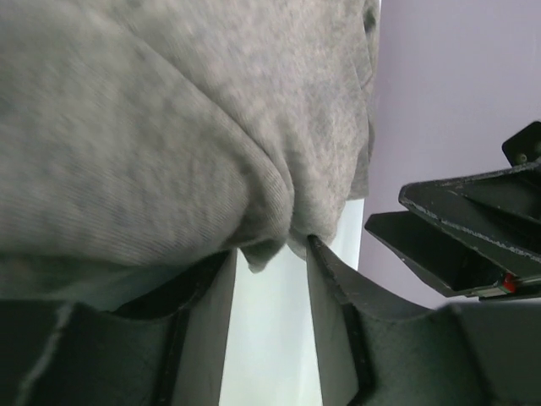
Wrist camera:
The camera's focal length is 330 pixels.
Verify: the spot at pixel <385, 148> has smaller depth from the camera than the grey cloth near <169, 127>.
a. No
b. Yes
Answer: a
